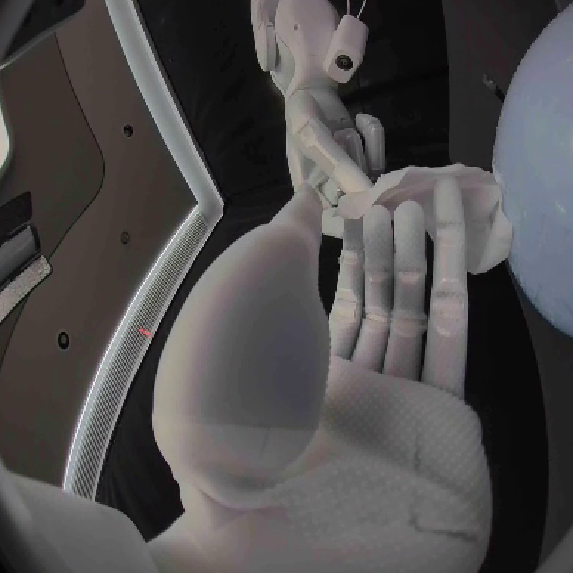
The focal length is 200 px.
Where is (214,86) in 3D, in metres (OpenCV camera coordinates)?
(-0.498, -1.019, 1.004)

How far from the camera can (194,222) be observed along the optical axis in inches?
57.42

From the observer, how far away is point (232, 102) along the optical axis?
3.468 ft

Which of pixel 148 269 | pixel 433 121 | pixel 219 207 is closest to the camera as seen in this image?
pixel 433 121

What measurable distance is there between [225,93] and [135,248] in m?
0.978

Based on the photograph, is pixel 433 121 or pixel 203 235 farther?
pixel 203 235

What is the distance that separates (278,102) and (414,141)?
812 millimetres

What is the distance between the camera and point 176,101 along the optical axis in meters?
1.141

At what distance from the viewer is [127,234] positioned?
102.4 cm

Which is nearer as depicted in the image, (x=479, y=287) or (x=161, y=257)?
(x=479, y=287)

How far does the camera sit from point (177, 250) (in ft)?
4.445

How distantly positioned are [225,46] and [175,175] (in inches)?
31.11

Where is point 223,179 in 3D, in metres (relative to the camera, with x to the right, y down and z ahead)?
(-0.539, -0.704, 1.546)

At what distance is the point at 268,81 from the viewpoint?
896mm

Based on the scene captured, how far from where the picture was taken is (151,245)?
1.180 m

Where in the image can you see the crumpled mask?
(486, 222)

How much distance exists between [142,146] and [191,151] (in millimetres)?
412

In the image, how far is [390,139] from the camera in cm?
91.7
